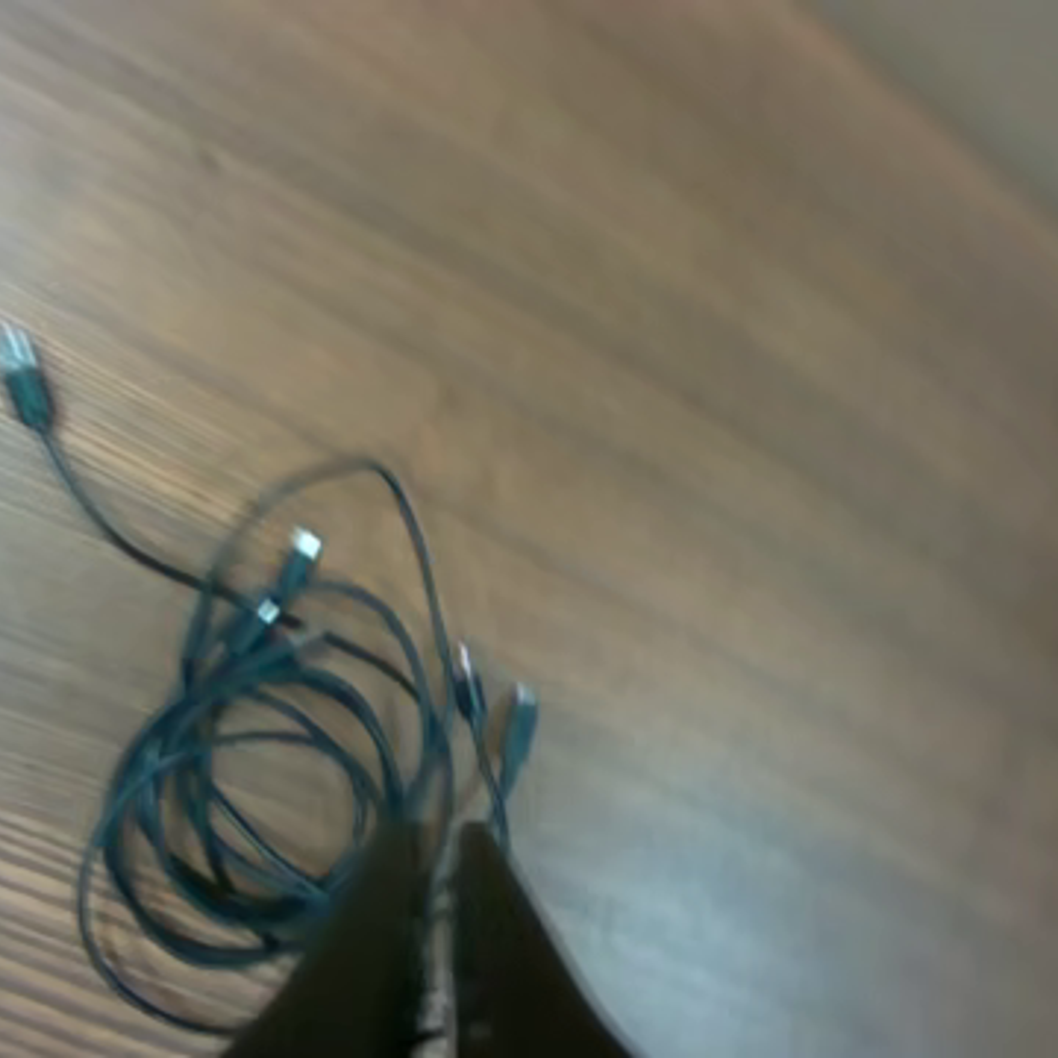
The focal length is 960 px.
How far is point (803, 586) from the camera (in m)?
0.47
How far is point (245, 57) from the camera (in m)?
0.38
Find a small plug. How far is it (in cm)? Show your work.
Pixel: (19, 362)
Endpoints: (3, 325), (43, 432)
Size in the image = √((43 − 3)² + (432 − 325)²) = 114 px
Actual size ≈ 4.1 cm
Distance = focal length × actual size / size in the image = 960 × 4.1 / 114 = 34.5 cm
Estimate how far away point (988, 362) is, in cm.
53.1
